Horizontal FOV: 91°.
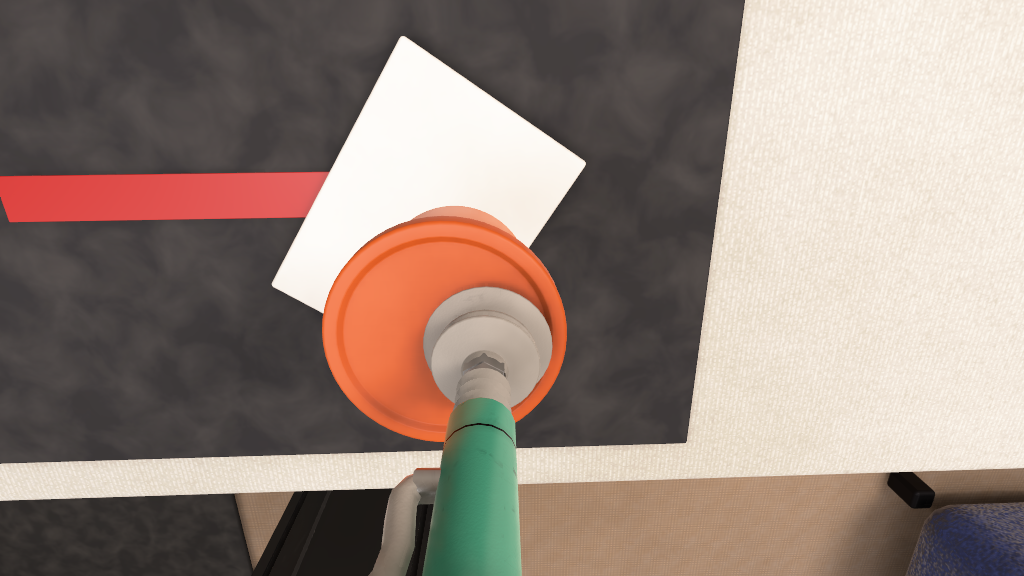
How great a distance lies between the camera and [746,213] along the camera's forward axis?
0.415 m

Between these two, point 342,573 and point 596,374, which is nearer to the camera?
point 596,374

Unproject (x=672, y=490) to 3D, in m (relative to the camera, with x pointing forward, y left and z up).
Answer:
(1.424, -0.454, -0.572)

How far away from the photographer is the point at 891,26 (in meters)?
0.370

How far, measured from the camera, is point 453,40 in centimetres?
35.8

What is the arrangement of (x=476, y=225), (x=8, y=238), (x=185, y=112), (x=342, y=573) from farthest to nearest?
(x=342, y=573), (x=8, y=238), (x=185, y=112), (x=476, y=225)

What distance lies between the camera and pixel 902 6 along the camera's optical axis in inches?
14.41

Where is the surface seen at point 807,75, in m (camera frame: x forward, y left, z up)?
(0.380, -0.223, 0.160)

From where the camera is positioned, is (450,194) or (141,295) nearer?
(450,194)

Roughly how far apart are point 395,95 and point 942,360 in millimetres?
538

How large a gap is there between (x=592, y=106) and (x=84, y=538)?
1802 millimetres

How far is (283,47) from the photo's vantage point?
0.356 meters

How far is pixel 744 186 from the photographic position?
0.407 meters

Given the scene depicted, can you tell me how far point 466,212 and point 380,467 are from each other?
0.364 metres

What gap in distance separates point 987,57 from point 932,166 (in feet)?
0.271

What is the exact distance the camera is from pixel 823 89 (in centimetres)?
38.4

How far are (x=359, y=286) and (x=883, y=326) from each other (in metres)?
0.483

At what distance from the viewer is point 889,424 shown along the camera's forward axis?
1.617 ft

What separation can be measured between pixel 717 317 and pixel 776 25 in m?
0.232

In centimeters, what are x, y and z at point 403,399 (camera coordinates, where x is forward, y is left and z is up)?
(18.3, 3.9, -4.0)

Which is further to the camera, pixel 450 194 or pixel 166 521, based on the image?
pixel 166 521

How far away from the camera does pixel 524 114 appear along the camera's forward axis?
377mm

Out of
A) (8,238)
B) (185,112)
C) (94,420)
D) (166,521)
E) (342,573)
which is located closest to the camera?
(185,112)
